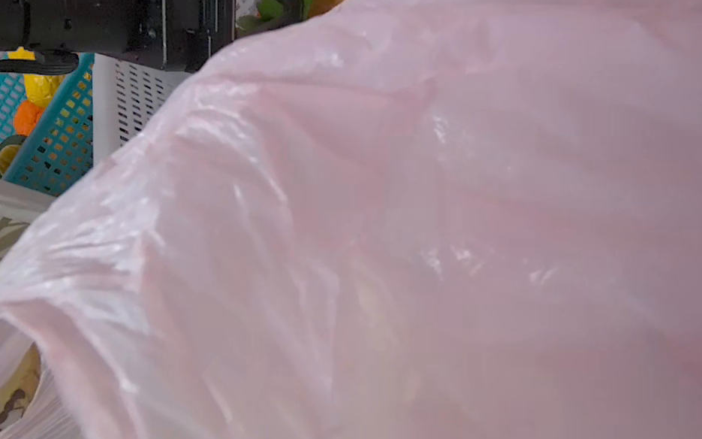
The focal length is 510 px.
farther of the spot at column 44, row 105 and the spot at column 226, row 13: the spot at column 44, row 105
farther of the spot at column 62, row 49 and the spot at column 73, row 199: the spot at column 62, row 49
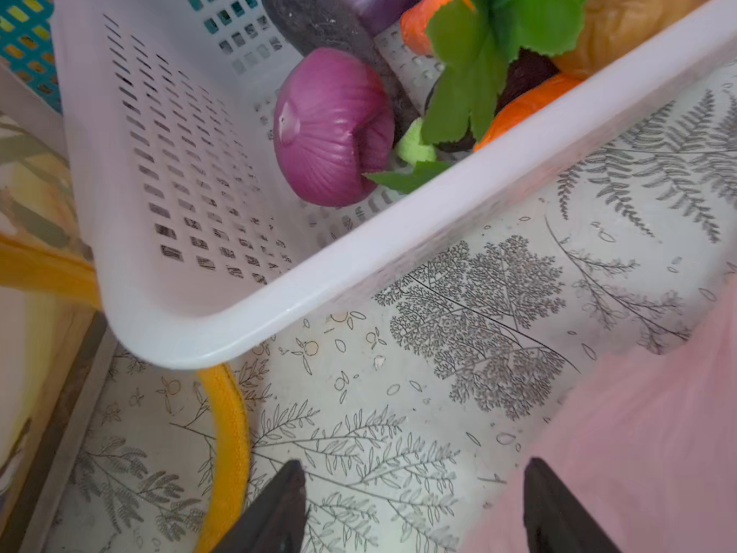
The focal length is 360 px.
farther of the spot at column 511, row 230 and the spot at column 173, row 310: the spot at column 511, row 230
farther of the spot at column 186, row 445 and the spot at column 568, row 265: the spot at column 186, row 445
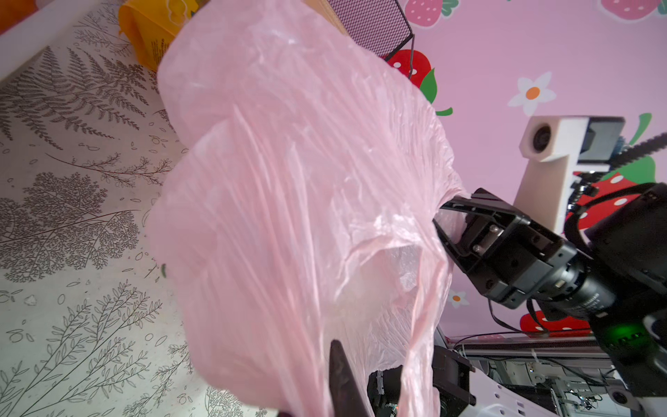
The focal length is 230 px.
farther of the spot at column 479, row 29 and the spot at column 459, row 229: the spot at column 479, row 29
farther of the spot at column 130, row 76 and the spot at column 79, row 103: the spot at column 130, row 76
